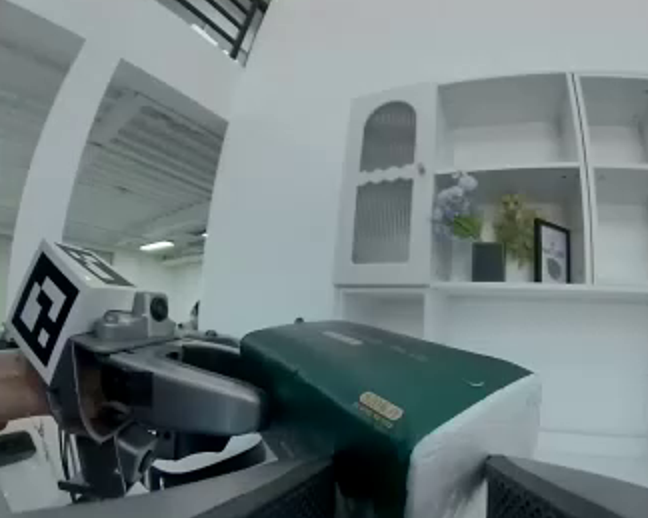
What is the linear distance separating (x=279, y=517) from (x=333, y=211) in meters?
1.283

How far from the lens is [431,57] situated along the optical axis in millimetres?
1189

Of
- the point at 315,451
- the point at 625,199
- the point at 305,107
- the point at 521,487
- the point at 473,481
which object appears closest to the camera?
the point at 521,487

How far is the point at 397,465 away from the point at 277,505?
0.125 feet

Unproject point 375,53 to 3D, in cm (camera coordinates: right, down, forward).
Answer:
(19.5, -103.7, 139.6)

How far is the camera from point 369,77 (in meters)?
1.374

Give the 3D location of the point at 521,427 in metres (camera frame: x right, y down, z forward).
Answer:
(0.074, 0.066, 0.089)

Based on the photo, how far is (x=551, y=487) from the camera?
5.3cm

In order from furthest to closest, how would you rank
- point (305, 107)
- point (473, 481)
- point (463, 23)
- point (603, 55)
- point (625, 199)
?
point (305, 107) → point (463, 23) → point (603, 55) → point (625, 199) → point (473, 481)

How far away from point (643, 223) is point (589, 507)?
3.563 ft

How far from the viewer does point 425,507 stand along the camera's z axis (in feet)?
0.244

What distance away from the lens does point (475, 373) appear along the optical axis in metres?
0.100

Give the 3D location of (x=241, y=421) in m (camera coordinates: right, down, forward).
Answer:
(-0.046, 0.080, 0.145)

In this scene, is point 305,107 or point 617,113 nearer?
point 617,113

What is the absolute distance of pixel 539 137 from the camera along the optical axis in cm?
85.9

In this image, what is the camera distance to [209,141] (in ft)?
8.713

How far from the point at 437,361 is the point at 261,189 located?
1.647m

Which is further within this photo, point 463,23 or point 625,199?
point 463,23

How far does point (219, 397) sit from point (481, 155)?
1.125m

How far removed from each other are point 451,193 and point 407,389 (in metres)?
0.699

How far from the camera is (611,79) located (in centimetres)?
56.1

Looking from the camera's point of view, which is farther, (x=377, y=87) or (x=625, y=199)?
(x=377, y=87)

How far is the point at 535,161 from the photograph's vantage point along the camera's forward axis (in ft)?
2.802
